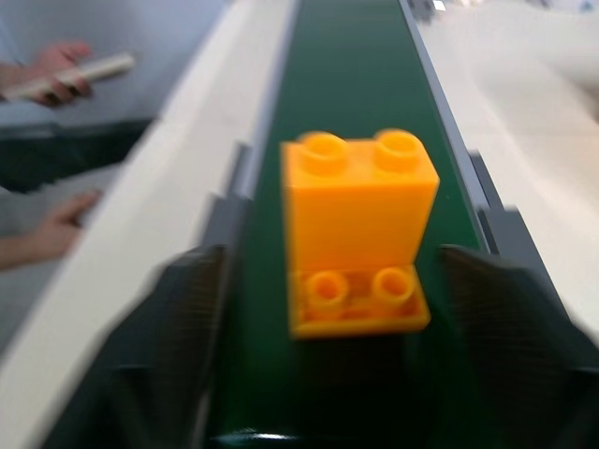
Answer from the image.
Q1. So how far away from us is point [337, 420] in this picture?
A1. ~8.2 cm

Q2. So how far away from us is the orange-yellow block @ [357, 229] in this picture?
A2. ~8.3 cm

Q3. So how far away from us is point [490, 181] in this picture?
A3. ~14.4 cm

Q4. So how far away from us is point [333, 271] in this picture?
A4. ~9.1 cm

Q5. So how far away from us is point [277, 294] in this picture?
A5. ~10.3 cm

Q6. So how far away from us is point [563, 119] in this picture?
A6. ~30.4 cm

